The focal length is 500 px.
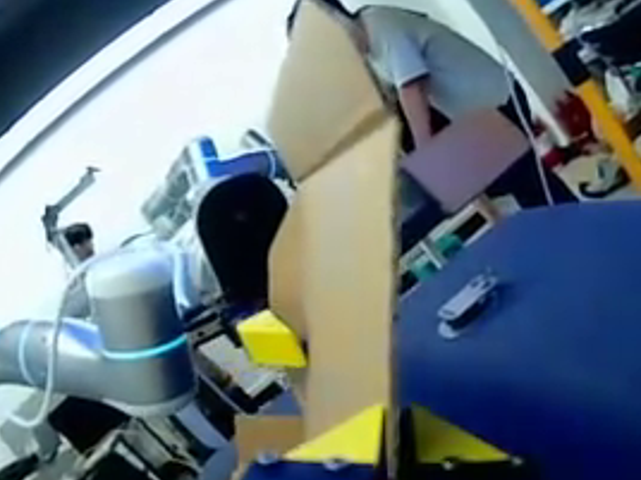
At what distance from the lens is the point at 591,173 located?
2789 millimetres

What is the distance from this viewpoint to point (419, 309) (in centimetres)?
74.0

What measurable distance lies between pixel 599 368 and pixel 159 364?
40.3 cm

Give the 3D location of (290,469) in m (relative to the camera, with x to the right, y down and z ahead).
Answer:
(-0.007, 0.043, 0.088)

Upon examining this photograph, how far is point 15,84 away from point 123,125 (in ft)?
2.959

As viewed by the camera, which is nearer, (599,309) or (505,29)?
(599,309)

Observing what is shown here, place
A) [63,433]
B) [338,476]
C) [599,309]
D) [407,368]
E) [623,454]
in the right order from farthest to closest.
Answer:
1. [63,433]
2. [407,368]
3. [599,309]
4. [623,454]
5. [338,476]

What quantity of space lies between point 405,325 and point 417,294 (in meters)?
0.091

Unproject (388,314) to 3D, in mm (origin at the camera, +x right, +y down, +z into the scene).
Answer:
(18, 20, 131)

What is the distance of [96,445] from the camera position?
1.761 m

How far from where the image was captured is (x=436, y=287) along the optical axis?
76.5cm

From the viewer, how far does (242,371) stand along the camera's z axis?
10.262 feet

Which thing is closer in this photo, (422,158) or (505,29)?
(422,158)

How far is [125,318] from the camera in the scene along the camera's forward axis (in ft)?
1.520

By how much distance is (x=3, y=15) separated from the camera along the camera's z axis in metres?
2.682

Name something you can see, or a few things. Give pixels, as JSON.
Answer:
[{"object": "thin panel", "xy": [343, 204]}]

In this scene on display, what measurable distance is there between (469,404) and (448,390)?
5.0 centimetres

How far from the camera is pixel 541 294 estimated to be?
51.0cm
